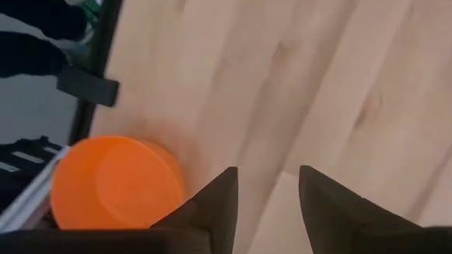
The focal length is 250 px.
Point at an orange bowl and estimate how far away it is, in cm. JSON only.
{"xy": [117, 182], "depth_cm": 25.8}
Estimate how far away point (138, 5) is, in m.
0.233
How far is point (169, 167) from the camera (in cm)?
21.6
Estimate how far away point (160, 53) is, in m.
0.238
